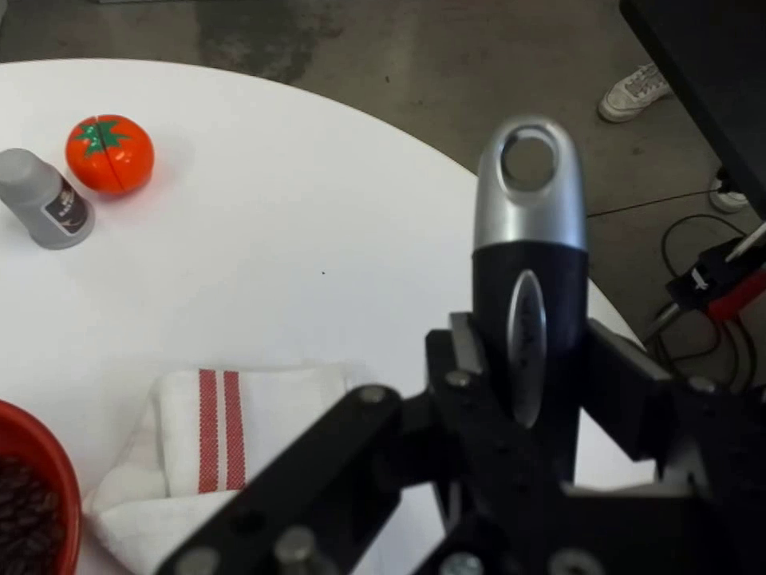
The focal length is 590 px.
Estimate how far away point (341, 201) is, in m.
0.46
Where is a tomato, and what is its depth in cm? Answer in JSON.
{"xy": [111, 155], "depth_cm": 41.5}
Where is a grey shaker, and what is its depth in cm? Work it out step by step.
Location: (40, 200)
Opposite edges: (18, 219), (62, 176)
Size in pixels = sqrt((62 - 18)**2 + (219 - 176)**2) = 62 px
True size ~ 4.0 cm
Depth = focal length * true size / size in pixels = 590 * 4.0 / 62 = 38.1 cm
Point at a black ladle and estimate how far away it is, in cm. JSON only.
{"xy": [531, 263], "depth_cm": 14.8}
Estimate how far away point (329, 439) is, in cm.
10.7
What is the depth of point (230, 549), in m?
0.08
